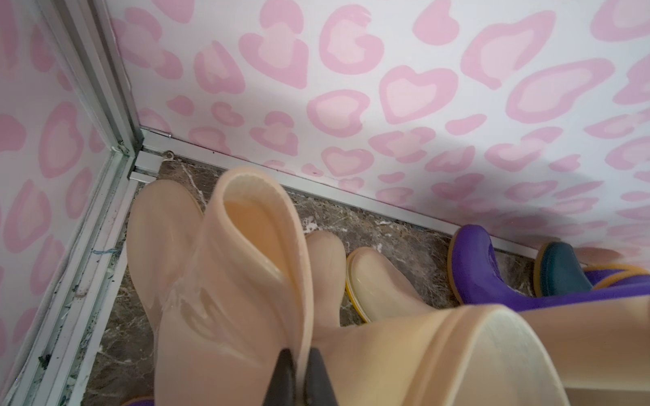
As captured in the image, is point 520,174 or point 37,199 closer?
point 37,199

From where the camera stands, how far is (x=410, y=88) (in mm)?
273

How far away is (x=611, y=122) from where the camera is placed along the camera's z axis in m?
0.301

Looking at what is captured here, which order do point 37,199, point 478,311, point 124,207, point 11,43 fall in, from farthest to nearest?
point 124,207
point 37,199
point 11,43
point 478,311

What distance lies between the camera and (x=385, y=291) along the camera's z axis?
1.149 ft

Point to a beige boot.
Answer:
[222,302]

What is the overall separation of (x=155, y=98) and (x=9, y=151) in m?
0.145

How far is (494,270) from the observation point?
17.84 inches

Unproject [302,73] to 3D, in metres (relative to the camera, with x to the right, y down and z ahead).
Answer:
(-0.023, -0.116, 0.263)

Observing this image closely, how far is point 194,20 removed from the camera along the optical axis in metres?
0.222

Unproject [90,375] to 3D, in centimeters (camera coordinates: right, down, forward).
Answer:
(-23.1, 16.0, 24.3)

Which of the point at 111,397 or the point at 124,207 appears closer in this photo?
the point at 111,397

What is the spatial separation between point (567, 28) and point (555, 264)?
0.451m

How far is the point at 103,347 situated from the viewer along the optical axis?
0.831ft

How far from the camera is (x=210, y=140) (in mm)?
368

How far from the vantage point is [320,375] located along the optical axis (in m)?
0.078

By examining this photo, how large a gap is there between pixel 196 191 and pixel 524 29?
13.98 inches

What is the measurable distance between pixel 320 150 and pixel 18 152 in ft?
0.977
